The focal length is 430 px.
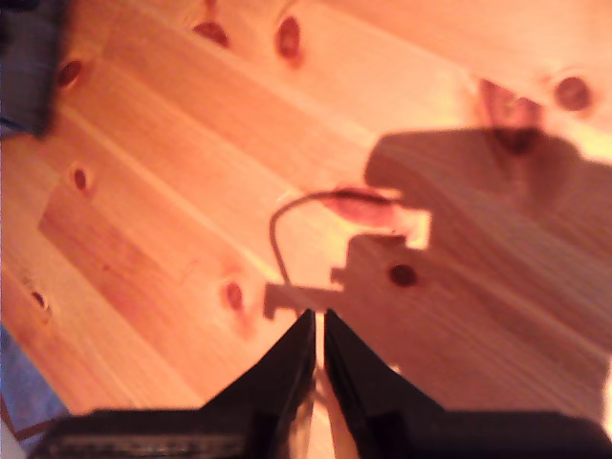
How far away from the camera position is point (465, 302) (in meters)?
0.207

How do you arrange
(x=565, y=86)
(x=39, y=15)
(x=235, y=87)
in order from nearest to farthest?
(x=565, y=86) < (x=235, y=87) < (x=39, y=15)

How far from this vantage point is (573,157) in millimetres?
191

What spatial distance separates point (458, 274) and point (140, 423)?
0.179m

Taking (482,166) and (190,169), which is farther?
(190,169)

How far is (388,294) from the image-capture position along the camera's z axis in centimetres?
22.3

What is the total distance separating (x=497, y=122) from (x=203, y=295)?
0.192 metres

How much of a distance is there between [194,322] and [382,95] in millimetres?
176

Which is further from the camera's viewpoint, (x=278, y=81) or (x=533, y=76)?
(x=278, y=81)

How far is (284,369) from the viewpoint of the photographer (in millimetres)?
93

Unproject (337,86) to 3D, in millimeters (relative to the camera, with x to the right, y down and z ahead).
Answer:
(14, -79, 240)

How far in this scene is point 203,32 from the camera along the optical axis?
28.1 cm

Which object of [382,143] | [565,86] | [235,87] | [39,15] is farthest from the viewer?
[39,15]

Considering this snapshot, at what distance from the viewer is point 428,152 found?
218 mm

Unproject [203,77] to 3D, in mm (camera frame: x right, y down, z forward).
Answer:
(-69, -97, 279)

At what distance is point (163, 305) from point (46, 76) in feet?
0.701

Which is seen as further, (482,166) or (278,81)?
(278,81)

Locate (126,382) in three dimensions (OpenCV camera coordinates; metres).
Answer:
(-0.125, 0.104, 0.296)

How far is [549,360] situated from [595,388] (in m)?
0.020

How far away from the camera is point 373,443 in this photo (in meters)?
0.069

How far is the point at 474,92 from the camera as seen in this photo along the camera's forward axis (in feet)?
0.687

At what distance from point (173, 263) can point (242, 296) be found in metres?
0.057

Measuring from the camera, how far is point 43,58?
1.144ft
